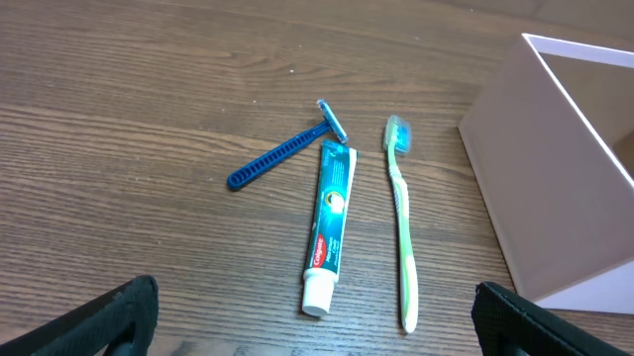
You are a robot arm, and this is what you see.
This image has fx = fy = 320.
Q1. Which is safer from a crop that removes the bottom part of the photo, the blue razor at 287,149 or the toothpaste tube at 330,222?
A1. The blue razor.

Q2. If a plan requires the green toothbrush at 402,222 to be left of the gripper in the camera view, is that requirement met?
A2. No.

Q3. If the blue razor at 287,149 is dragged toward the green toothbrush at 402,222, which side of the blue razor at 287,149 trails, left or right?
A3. Left.

